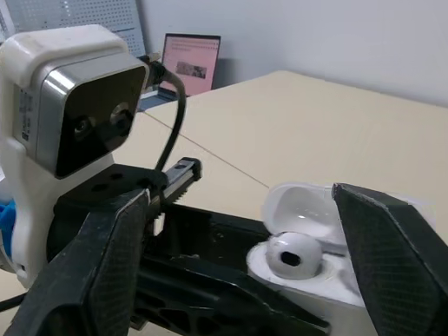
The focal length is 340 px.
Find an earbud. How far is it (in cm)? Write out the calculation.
Location: (293, 253)
Endpoints: (266, 255), (321, 255)
Apparent size = 321 - 266 = 55 px
Physical size ≈ 1.5 cm
Depth = focal length · physical size / apparent size = 340 · 1.5 / 55 = 9.3 cm
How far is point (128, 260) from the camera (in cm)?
7.9
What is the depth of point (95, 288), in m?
0.06
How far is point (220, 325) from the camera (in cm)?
9.8
